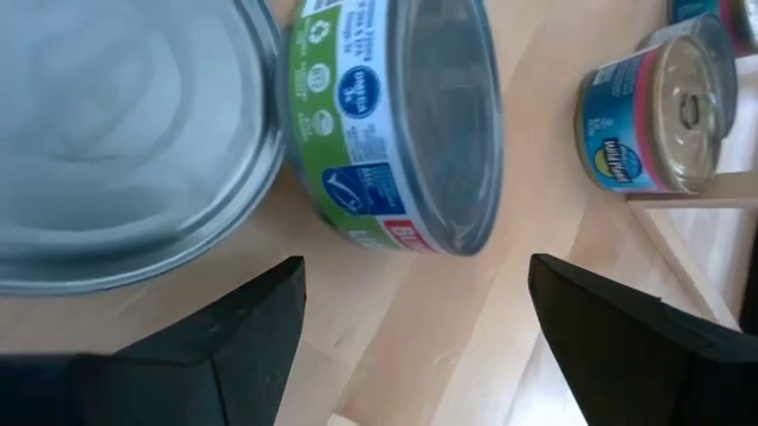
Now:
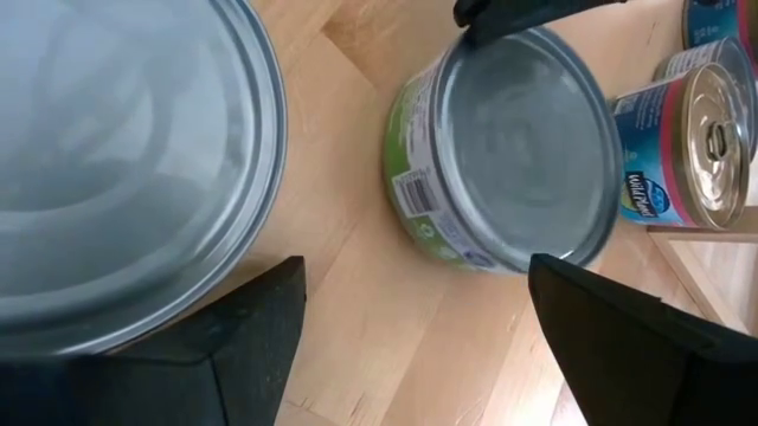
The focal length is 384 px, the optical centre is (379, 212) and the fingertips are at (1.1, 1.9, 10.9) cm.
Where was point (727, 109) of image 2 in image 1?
[702, 80]
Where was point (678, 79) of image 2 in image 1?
[652, 50]
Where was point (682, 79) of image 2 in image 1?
[656, 50]
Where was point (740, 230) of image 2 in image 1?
[713, 195]
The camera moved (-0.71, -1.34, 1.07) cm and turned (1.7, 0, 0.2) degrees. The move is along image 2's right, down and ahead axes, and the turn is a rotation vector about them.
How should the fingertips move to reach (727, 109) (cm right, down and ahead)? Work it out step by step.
Match in image 1: (702, 80)
Lens distortion: small
Without the rotation = (702, 80) rotated by (-1.7, 0, -0.2) degrees = (698, 92)
Parallax in x = 698 − 727 = -29 px
Pixels from centre = 698 − 379 = 319 px
Depth = (focal length × move right − pixels from centre × move ahead) / parallax = (384 × (-0.71) − 319 × 1.07) / (-29) = (-272.64 − 341.33) / (-29) = -613.97 / (-29) = 21.2 cm
Right of the camera ≈ 19.5 cm
Down from the camera ≈ -5.8 cm
Offset = (right, down, depth) − fingertips = (19.5, -5.8, 21.2) − (1.1, 1.9, 10.9) = (18.4, -7.7, 10.3) cm
Between the fingers? no
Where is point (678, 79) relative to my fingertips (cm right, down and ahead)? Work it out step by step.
Match in image 1: (652, 50)
Lens distortion: small
Without the rotation = (652, 50) rotated by (-1.7, 0, -0.2) degrees = (648, 62)
Parallax in x = 648 − 678 = -30 px
Pixels from centre = 648 − 379 = 269 px
Depth = (focal length × move right − pixels from centre × move ahead) / parallax = (384 × (-0.71) − 269 × 1.07) / (-30) = (-272.64 − 287.83) / (-30) = -560.47 / (-30) = 18.7 cm
Right of the camera ≈ 14.7 cm
Down from the camera ≈ -6.6 cm
Offset = (right, down, depth) − fingertips = (14.7, -6.6, 18.7) − (1.1, 1.9, 10.9) = (13.6, -8.5, 7.8) cm
Between the fingers? no
